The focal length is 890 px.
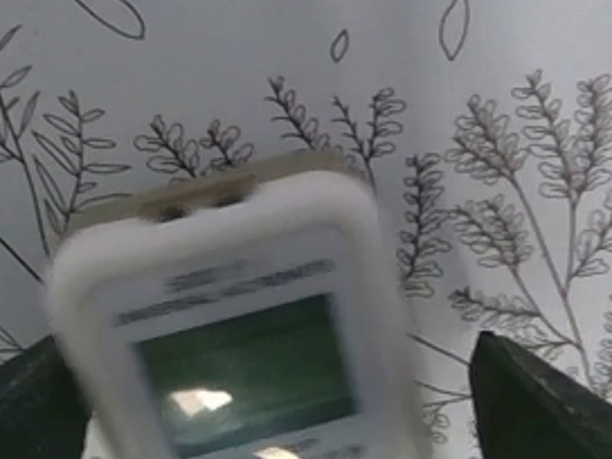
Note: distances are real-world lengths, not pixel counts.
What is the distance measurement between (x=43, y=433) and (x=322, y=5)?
72 mm

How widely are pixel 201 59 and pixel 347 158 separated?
2.8 centimetres

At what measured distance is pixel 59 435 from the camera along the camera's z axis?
0.125 m

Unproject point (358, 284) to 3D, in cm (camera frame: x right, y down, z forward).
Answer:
(0.7, 0.8, 12.5)

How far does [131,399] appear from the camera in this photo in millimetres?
129

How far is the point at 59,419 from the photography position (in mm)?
125

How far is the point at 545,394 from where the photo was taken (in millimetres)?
111

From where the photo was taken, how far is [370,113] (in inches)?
5.44

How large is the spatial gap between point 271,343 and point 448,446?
60mm

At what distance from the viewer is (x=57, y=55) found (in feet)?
0.419

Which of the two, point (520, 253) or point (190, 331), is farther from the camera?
point (520, 253)

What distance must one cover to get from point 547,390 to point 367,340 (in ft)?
0.092

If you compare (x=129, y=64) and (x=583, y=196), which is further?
(x=583, y=196)

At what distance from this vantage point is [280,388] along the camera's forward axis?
130 mm

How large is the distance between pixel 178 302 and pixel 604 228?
76mm

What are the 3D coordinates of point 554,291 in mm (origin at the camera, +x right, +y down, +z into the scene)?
(44, 11, 157)

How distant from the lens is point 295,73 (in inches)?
5.26

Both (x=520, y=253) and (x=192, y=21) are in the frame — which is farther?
(x=520, y=253)

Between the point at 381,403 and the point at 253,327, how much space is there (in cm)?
2.5

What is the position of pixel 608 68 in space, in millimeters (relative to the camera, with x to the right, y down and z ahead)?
(48, -25, 140)

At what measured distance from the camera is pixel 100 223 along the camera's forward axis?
133mm
